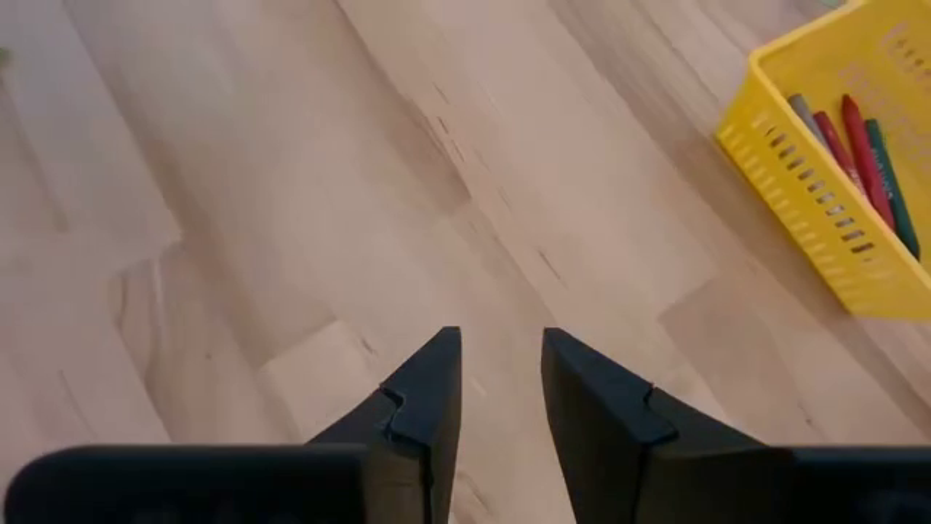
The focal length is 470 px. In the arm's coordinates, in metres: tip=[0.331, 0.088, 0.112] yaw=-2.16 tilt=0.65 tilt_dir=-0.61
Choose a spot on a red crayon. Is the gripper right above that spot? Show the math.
Red crayon: at (867, 169)
Where the gripper would land: (479, 375)
Offset right in the image ≈ 0.221 m
Offset up in the image ≈ 0.114 m
Image right, in the arm's axes = (cos(yaw), sin(yaw)) = (cos(-2.16), sin(-2.16)) = (-0.556, -0.831)
Image up, in the arm's axes = (-sin(yaw), cos(yaw)) = (0.831, -0.556)
Move = offset right × image right + offset up × image up = 0.221 × (-0.556, -0.831) + 0.114 × (0.831, -0.556) = (-0.028, -0.247) m
Goal = tip + move = (0.331, 0.088) + (-0.028, -0.247) = (0.303, -0.159) m
Length of the move = √((-0.028)² + (-0.247)²) = 0.249 m
Lined up (within 0.02 m)? 0.249 ≥ 0.02, so no
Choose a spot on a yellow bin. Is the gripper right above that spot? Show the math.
Yellow bin: at (858, 53)
Where the gripper would land: (479, 375)
Offset right in the image ≈ 0.217 m
Offset up in the image ≈ 0.179 m
Image right, in the arm's axes = (cos(yaw), sin(yaw)) = (cos(-2.16), sin(-2.16)) = (-0.556, -0.831)
Image up, in the arm's axes = (-sin(yaw), cos(yaw)) = (0.831, -0.556)
Move = offset right × image right + offset up × image up = 0.217 × (-0.556, -0.831) + 0.179 × (0.831, -0.556) = (0.028, -0.280) m
Goal = tip + move = (0.331, 0.088) + (0.028, -0.280) = (0.359, -0.192) m
Length of the move = √(0.028² + (-0.280)²) = 0.281 m
Lined up (within 0.02 m)? 0.281 ≥ 0.02, so no
